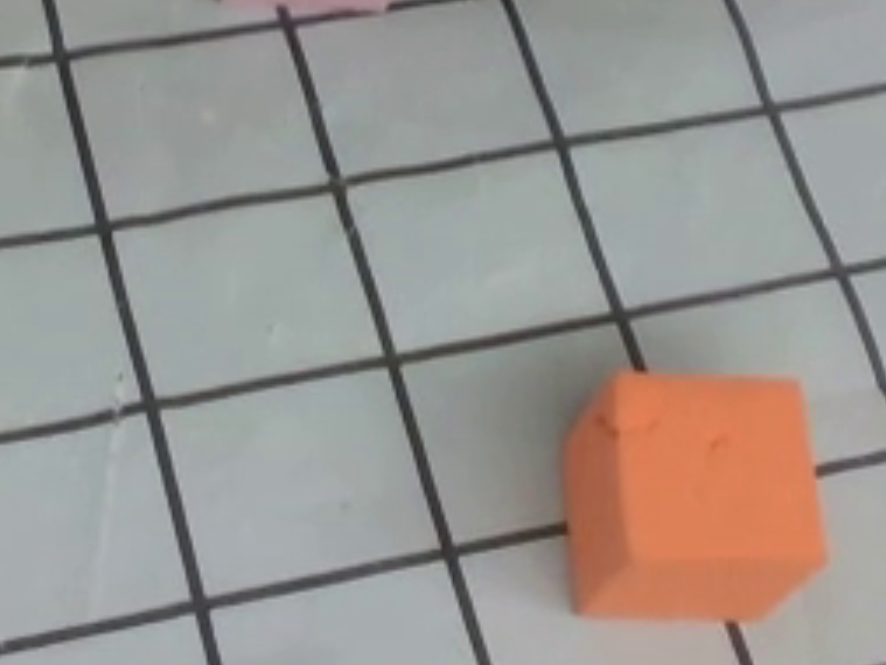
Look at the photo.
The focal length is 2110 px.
Is a small rightward camera yaw a good way to centre the orange cube at (695, 523)? Answer: yes
If this photo were flipped vertically, which side would the orange cube at (695, 523) be on, left or right? Answer: right
